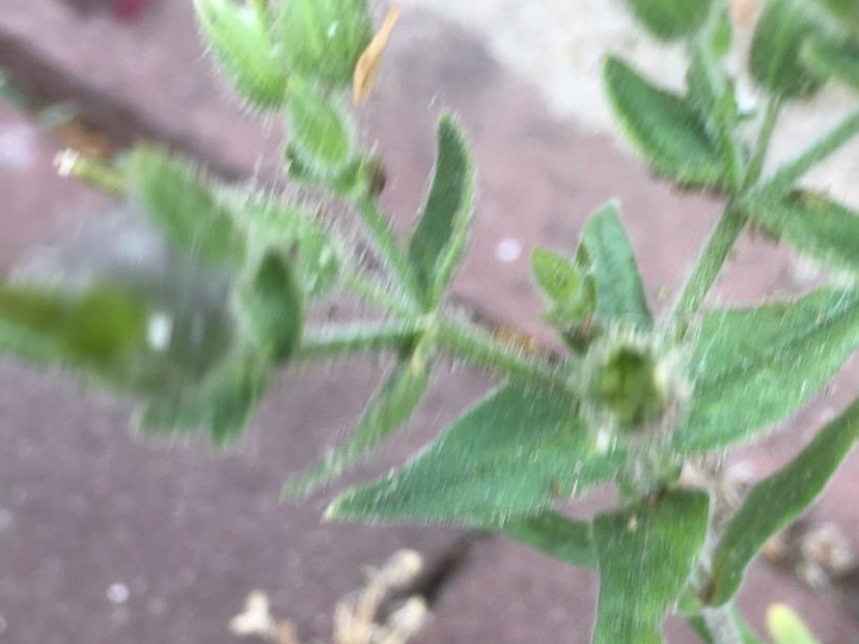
[INFO] the hairy plant stem at [724, 230] physical width: 0.2 centimeters.
[INFO] gripper opening for the green leaf at [489, 468]: 1.0 centimeters.
[INFO] farther one between the green leaf at [489, 468] and the dead plant debris at [349, 643]: The dead plant debris.
[INFO] camera range to the hairy plant stem at [724, 230]: 21.2 centimeters.
